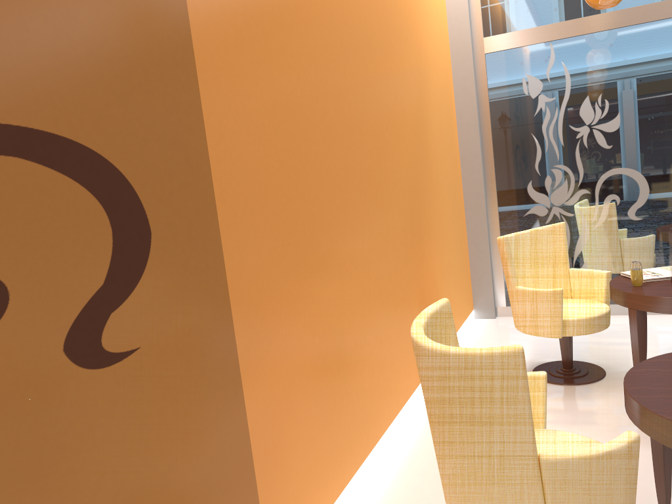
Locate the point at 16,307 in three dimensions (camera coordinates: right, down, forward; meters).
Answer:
(-0.68, 0.12, 1.24)

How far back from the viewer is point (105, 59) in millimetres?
1512

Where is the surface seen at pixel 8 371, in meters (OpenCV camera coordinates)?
(-0.68, 0.25, 1.22)

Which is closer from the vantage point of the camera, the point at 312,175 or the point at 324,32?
the point at 312,175

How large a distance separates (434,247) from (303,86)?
7.32 feet

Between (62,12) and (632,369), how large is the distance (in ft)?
7.27

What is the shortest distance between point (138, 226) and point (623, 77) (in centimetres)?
473

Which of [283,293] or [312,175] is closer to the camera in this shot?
[283,293]

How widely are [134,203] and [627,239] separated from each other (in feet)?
15.6

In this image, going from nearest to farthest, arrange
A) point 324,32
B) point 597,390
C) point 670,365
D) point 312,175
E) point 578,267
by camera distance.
point 670,365
point 312,175
point 324,32
point 597,390
point 578,267

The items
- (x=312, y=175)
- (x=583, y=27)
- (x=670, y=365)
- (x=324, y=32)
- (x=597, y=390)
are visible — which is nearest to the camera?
(x=670, y=365)

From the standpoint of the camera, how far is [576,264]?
17.6 ft

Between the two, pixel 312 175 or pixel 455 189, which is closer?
pixel 312 175

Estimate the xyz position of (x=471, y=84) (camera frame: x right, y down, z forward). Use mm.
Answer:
(1254, -1546, 5386)

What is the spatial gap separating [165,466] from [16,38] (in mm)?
1148

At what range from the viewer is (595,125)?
16.8ft

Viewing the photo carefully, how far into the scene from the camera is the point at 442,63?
16.7ft

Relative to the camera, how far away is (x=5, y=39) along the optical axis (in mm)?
1255

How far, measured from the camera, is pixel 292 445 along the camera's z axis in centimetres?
229

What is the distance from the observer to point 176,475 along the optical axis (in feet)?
5.48

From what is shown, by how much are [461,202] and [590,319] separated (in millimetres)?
2012

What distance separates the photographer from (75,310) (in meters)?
1.38

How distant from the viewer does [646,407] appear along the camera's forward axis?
189cm
